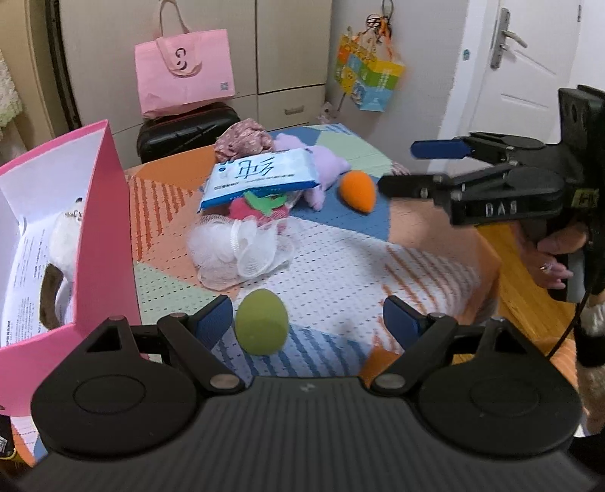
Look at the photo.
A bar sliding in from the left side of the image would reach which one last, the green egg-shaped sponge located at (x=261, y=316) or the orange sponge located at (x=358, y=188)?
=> The orange sponge.
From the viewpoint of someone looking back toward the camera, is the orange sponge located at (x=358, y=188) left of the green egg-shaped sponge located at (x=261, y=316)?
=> Yes.
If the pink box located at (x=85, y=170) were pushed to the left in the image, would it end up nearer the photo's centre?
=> No.
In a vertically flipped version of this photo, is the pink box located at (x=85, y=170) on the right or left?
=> Left.
